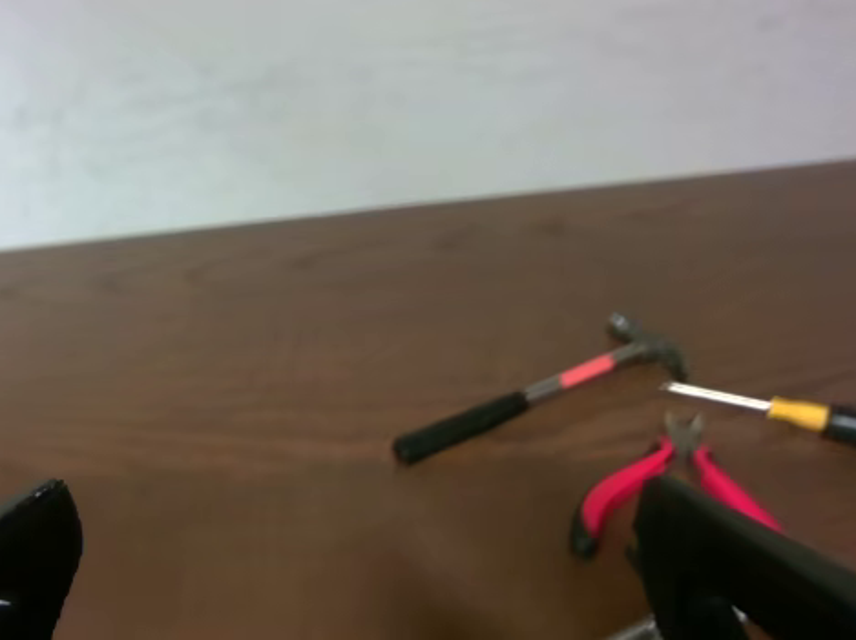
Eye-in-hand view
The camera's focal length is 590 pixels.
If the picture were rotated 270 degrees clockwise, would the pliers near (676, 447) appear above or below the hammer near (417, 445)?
Above.

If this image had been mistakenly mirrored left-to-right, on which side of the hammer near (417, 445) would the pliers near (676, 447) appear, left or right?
Left.

